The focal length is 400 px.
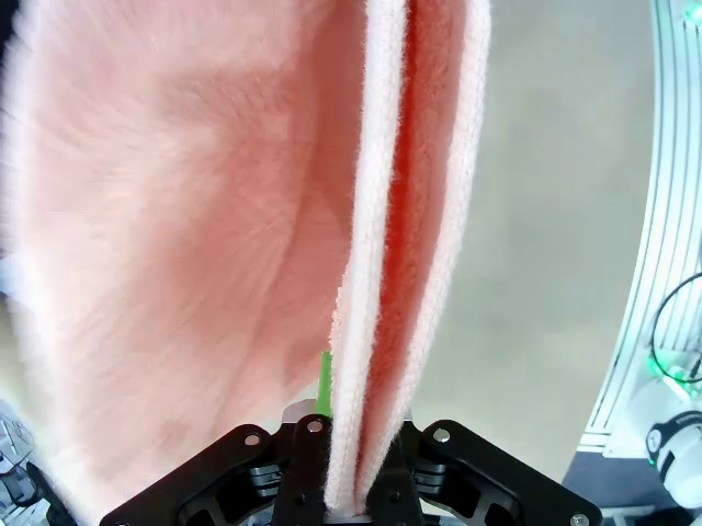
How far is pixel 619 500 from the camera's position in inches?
57.12

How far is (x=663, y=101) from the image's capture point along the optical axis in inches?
18.25

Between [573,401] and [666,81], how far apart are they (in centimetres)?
54.0

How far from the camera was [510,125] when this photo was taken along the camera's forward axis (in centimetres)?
42.3

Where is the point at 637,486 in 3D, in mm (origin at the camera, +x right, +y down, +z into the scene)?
(1453, 1094, 1411)

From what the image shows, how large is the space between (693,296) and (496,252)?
444 mm

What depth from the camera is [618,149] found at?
1.291 ft

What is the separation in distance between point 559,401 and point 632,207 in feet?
0.92

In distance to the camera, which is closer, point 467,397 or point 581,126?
point 581,126

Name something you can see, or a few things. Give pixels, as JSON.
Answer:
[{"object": "towel", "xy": [253, 242]}]

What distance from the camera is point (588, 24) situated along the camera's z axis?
36.2 centimetres

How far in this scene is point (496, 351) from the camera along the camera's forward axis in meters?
0.49

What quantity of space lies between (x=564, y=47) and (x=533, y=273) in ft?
0.94

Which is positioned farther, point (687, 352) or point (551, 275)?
point (687, 352)

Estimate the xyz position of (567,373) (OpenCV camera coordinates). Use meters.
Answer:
(0.296, 0.141, 0.475)

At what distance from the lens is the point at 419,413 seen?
54.2 cm

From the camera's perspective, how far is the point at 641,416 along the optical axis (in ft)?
1.77

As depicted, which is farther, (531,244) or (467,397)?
(467,397)
